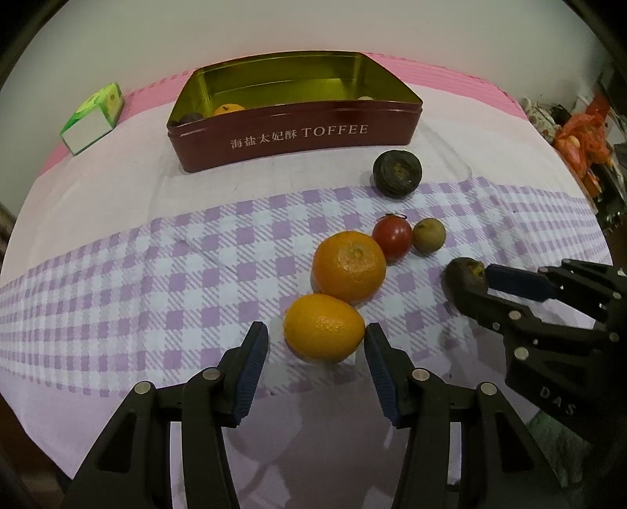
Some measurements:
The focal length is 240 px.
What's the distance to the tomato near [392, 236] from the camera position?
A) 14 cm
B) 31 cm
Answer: A) 14 cm
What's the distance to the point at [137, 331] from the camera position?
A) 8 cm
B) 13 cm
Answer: B) 13 cm
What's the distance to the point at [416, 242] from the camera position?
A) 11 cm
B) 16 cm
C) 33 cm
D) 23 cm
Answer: B) 16 cm
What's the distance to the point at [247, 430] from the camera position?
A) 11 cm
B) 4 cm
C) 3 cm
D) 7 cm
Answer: A) 11 cm
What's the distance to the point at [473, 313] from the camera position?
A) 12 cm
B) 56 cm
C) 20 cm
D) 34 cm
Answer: A) 12 cm
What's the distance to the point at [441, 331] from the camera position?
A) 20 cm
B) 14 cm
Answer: B) 14 cm
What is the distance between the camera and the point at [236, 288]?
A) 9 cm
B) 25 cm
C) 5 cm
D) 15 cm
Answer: D) 15 cm
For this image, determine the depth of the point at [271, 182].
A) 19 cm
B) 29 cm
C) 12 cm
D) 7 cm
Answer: A) 19 cm
